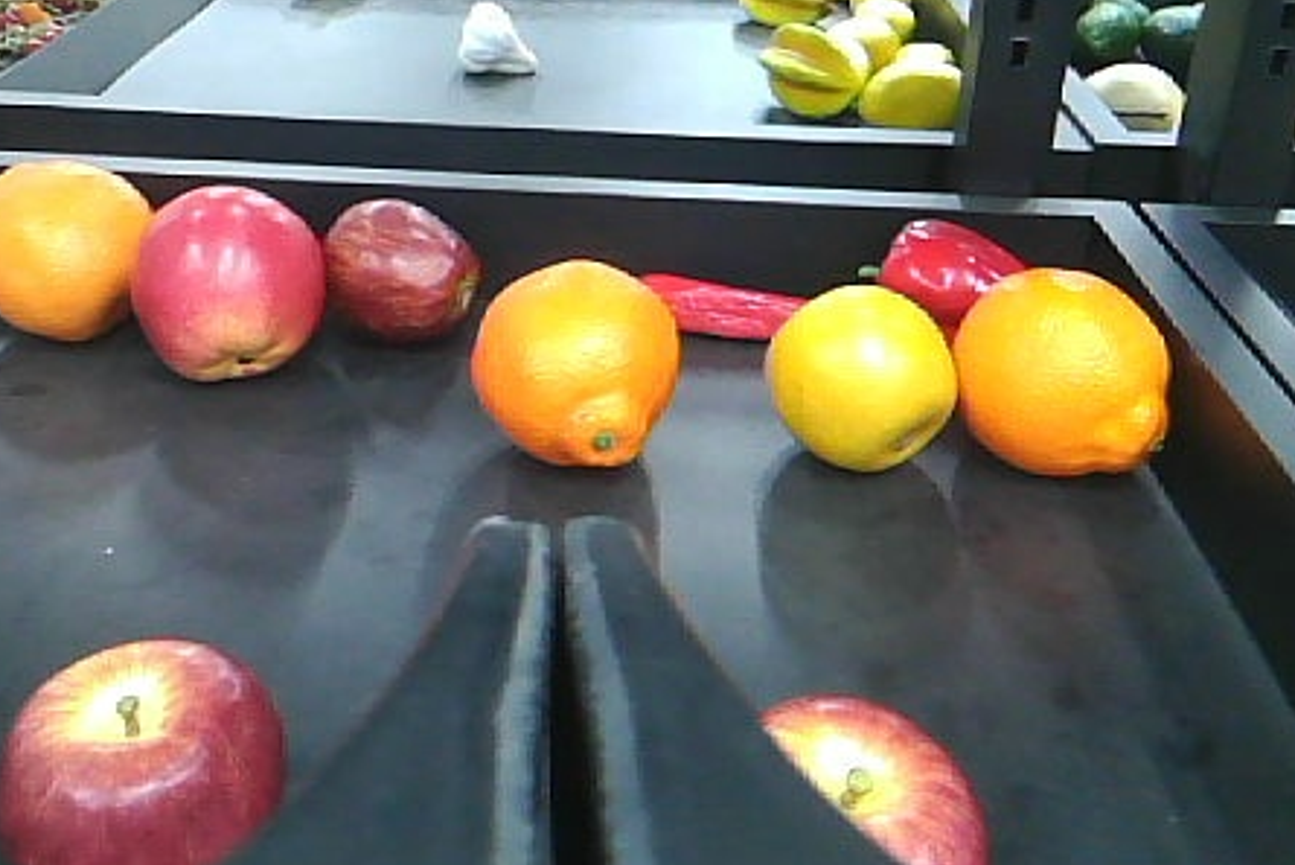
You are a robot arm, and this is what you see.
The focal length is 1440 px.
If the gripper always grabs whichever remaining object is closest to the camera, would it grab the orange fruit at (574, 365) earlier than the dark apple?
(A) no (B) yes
A
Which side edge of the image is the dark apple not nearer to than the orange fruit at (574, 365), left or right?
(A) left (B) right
B
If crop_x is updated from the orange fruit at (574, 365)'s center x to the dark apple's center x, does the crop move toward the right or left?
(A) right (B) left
B
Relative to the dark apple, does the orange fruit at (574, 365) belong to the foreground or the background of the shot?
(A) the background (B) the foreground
A
